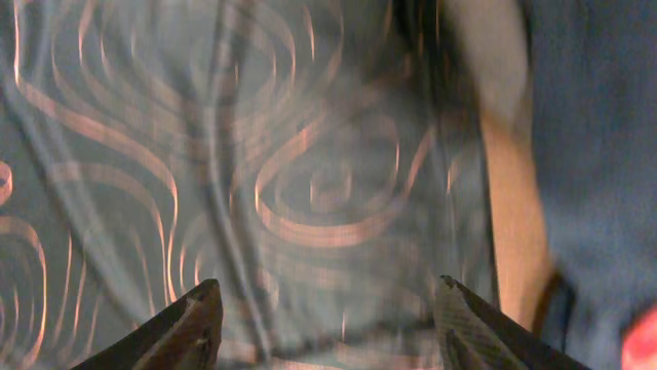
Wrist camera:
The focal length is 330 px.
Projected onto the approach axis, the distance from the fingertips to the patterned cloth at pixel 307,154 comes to 104 mm.
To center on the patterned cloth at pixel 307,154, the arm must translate left.
